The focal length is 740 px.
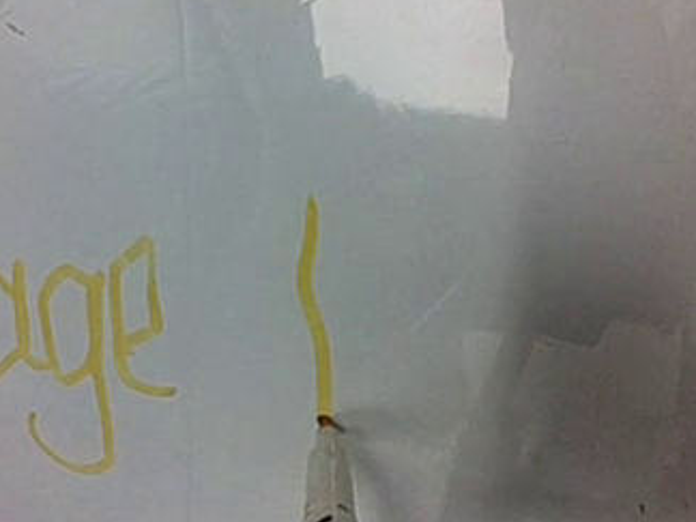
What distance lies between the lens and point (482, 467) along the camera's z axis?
0.472ft

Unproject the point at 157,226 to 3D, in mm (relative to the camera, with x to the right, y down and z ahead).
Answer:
(-37, -7, 141)

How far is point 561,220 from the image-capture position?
120mm

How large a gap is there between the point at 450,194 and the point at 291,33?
3.8 cm

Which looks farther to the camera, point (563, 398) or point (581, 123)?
point (563, 398)

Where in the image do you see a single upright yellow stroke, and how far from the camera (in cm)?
[312,297], 13.9 cm

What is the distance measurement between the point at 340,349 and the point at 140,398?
5.1 cm

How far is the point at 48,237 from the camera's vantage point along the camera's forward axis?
0.492 feet

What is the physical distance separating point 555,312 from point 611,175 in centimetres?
2.7

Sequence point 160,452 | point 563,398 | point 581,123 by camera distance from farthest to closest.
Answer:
point 160,452, point 563,398, point 581,123

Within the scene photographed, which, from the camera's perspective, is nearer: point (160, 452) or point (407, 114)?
point (407, 114)

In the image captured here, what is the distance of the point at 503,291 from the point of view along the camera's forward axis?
0.128 m

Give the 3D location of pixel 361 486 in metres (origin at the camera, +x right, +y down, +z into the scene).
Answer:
(0.003, 0.048, 0.154)

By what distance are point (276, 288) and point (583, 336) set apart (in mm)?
57

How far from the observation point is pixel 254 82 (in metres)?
0.124

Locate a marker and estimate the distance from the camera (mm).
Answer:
[325,516], 111 mm

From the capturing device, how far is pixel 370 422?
0.481 ft

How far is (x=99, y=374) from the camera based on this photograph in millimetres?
162

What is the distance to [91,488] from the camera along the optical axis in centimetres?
18.0
